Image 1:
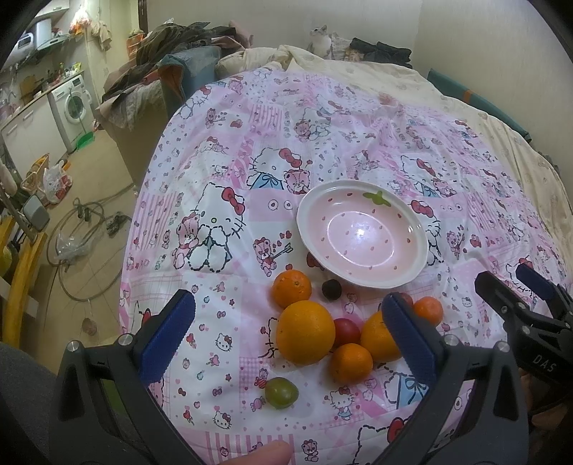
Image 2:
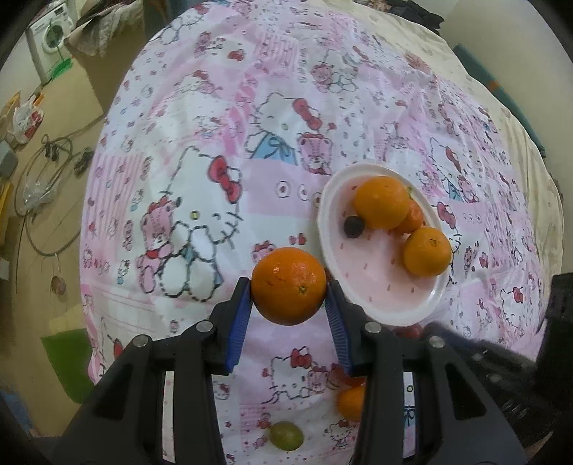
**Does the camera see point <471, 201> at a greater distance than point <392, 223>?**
yes

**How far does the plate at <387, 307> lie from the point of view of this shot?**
20.6 centimetres

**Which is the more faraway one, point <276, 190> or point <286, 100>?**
point <286, 100>

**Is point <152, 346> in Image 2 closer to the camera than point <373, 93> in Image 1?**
yes

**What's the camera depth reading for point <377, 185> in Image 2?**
21.7 centimetres

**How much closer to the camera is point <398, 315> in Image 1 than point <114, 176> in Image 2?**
11.0 centimetres

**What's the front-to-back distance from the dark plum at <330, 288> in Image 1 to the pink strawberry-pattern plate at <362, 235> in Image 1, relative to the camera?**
7.2 centimetres

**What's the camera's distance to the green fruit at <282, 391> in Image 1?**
15.4 centimetres

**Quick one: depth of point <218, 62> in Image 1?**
61.2 centimetres

